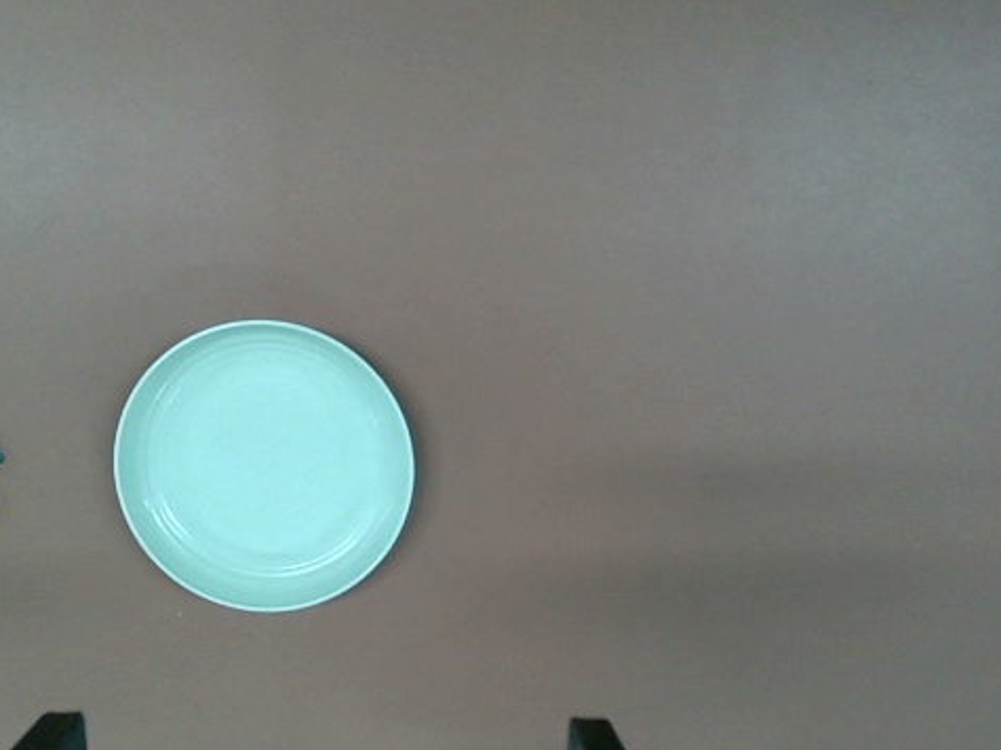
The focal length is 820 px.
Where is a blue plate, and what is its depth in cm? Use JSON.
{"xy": [264, 466], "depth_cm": 55.9}
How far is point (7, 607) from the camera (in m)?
0.589
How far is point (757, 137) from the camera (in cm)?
52.1
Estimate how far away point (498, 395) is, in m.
0.555
